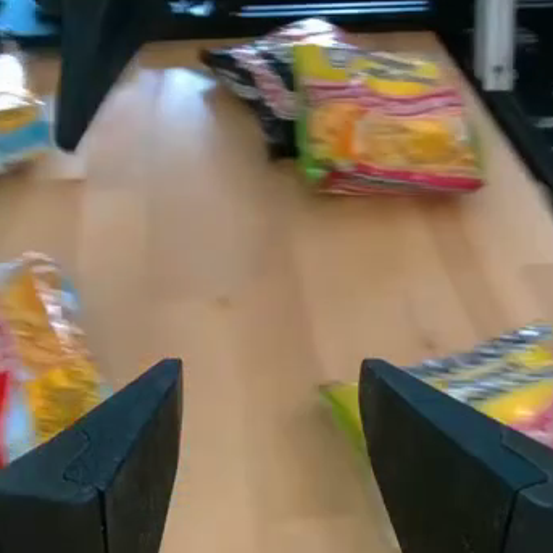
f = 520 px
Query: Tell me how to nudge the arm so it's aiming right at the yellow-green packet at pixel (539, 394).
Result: right by 13.8 cm and down by 7.4 cm
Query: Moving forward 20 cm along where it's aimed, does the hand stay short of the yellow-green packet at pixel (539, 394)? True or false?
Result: false
